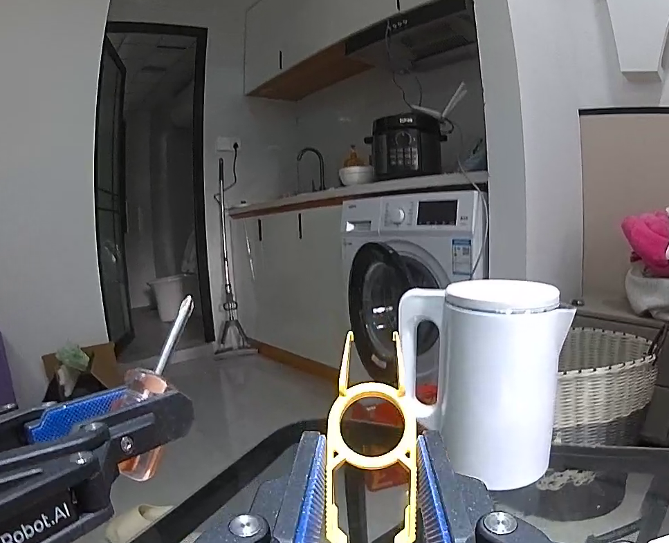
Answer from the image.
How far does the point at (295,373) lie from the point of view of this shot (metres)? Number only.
2.12

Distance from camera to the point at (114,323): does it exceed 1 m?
Yes.

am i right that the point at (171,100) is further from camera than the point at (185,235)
No.

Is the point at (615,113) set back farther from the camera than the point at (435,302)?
Yes.

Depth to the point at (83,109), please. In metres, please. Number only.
1.49

